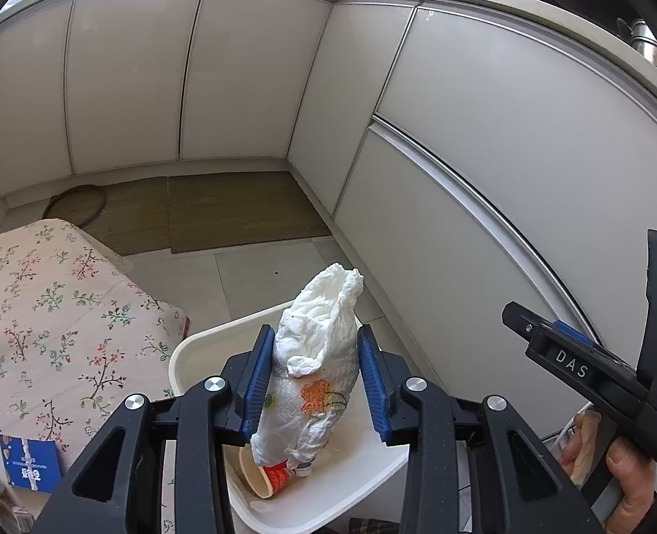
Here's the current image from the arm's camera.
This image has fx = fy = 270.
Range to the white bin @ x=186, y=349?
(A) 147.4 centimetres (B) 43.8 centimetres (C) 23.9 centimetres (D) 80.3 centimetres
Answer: (C)
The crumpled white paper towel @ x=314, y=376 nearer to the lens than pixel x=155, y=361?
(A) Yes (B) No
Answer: (A)
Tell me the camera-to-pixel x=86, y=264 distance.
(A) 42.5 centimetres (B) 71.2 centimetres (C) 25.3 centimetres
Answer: (C)
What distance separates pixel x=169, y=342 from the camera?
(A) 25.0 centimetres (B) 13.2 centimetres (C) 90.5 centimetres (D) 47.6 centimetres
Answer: (A)
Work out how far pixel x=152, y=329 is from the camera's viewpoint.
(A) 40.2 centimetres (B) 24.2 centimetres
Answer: (B)
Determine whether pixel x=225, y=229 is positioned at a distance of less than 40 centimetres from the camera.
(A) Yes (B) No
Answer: (B)
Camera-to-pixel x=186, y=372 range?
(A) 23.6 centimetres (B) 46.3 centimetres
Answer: (A)
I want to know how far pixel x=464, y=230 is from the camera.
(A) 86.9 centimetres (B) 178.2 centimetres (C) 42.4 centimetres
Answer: (C)
